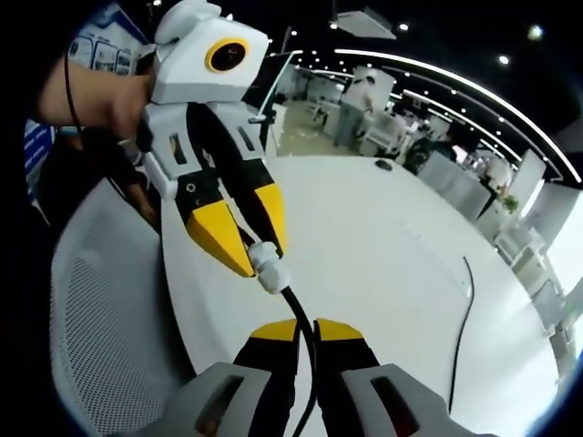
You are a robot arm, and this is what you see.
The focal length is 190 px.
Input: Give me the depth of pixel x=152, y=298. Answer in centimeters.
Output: roughly 22 centimeters
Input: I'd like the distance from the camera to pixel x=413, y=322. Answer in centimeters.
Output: roughly 28 centimeters
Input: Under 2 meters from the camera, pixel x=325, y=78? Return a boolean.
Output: false
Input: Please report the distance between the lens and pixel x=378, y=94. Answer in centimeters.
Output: roughly 405 centimeters
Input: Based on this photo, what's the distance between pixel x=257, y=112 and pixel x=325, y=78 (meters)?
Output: roughly 5.49 meters
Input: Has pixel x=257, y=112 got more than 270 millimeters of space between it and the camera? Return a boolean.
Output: true
